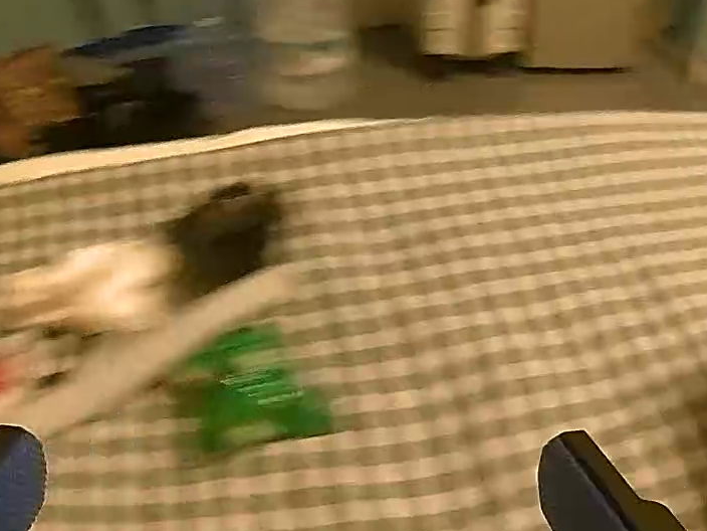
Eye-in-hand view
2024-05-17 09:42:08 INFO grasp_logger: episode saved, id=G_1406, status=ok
Prompt: Which is farther out, the checked cover seen at (416, 225) or the green packet seen at (250, 396)?
Response: The checked cover is more distant.

Prompt: What would you say the width of the green packet seen at (250, 396) is, in mm?
Response: Something like 65 millimeters.

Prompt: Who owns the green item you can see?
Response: Can't tell from a photo.

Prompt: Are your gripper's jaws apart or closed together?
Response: Apart.

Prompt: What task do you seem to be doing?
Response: I seem to be moving over a table with several items on it, perhaps to pick up or tidy them, but the blur makes the exact task unclear.

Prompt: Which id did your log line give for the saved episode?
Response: The log line gave the id G_1406.

